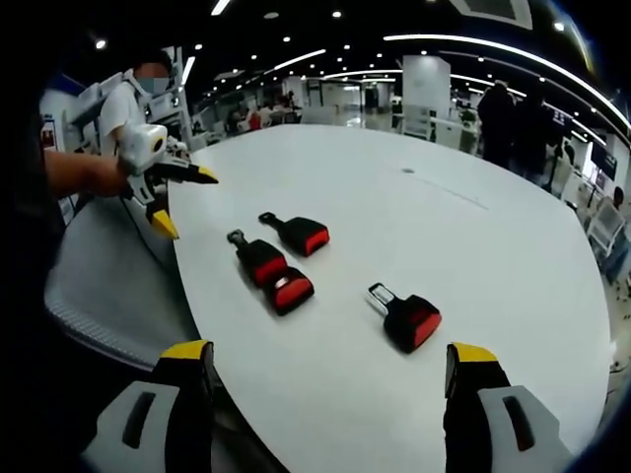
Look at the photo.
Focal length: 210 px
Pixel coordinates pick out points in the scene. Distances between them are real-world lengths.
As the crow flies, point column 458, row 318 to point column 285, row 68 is 6720 mm.
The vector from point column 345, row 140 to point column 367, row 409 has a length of 1024 mm.
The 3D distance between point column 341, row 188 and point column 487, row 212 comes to 370 mm.
